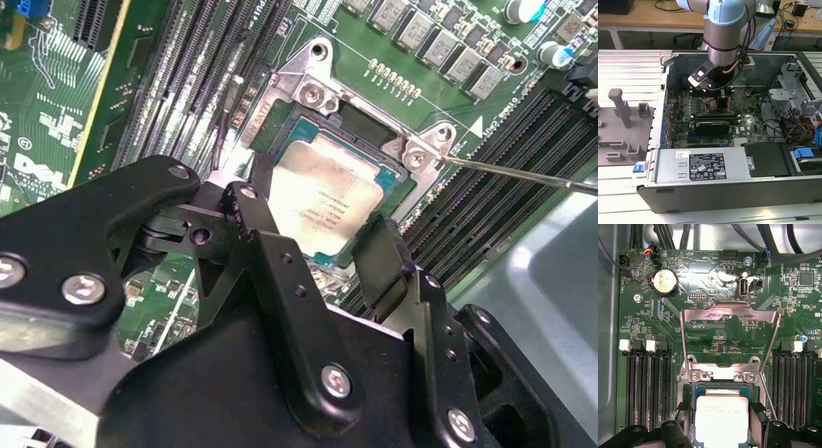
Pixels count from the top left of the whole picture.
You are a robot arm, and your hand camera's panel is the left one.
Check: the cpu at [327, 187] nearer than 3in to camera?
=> no
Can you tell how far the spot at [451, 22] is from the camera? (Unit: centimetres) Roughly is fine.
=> Depth: 12cm.
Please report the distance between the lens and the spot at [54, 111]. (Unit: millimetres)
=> I'd say 141mm.
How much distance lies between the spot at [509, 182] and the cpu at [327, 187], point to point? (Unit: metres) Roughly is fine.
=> About 0.08m, straight-line.
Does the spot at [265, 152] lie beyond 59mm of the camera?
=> yes
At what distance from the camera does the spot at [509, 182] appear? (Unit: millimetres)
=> Approximately 151mm.
